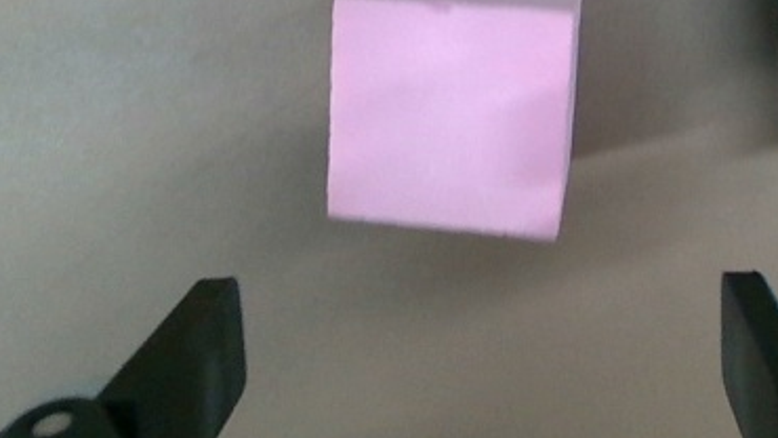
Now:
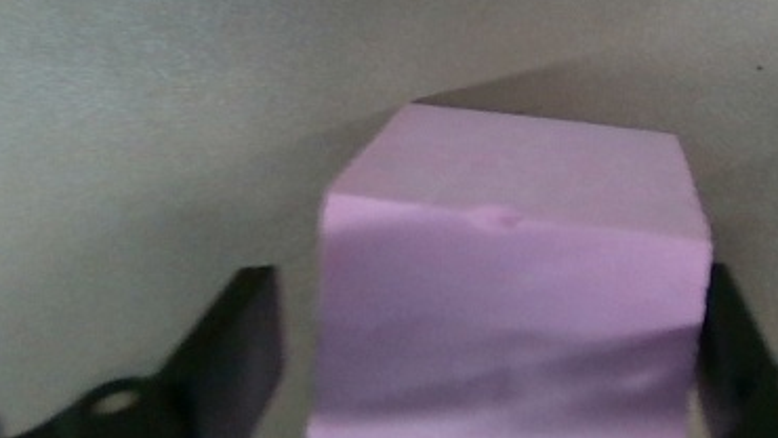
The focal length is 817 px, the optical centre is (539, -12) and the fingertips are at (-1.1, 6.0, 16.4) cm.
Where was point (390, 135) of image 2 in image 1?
out of view
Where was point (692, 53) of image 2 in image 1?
out of view
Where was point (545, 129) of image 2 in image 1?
out of view
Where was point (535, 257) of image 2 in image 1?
[466, 30]
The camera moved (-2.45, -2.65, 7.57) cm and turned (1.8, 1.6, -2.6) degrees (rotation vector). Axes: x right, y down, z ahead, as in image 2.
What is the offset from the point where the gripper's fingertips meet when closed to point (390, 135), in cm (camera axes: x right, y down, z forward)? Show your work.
Match in image 1: out of view, so can't triangulate
Depth ≈ 16.2 cm
Right of the camera = (x - centre x) × depth / focal length = (390 - 539) × 16.2 / 817 = -3.0 cm
Down from the camera = (y - centre y) × depth / focal length = (135 - (-12)) × 16.2 / 817 = 2.9 cm
Offset = (right, down, depth) - fingertips = (-3.0, 2.9, 16.2) - (-1.1, 6.0, 16.4) = (-1.9, -3.1, -0.2) cm
Would closing now pinch that exact spot? no
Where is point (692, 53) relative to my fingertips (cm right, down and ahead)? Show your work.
Match in image 1: out of view, so can't triangulate
Depth ≈ 18.4 cm
Right of the camera = (x - centre x) × depth / focal length = (692 - 539) × 18.4 / 817 = 3.4 cm
Down from the camera = (y - centre y) × depth / focal length = (53 - (-12)) × 18.4 / 817 = 1.5 cm
Offset = (right, down, depth) - fingertips = (3.4, 1.5, 18.4) - (-1.1, 6.0, 16.4) = (4.5, -4.5, 2.0) cm
Would closing now pinch that exact spot? no
